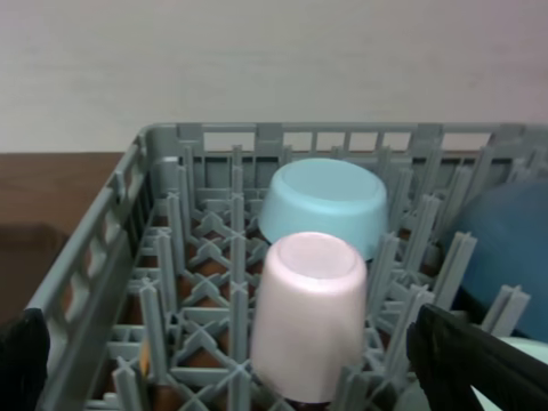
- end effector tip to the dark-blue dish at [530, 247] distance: 10 in.
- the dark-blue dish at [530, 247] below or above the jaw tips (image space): Above.
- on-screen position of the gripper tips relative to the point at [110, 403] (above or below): Above.
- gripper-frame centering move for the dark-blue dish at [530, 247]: 8 in to the right / 2 in down.
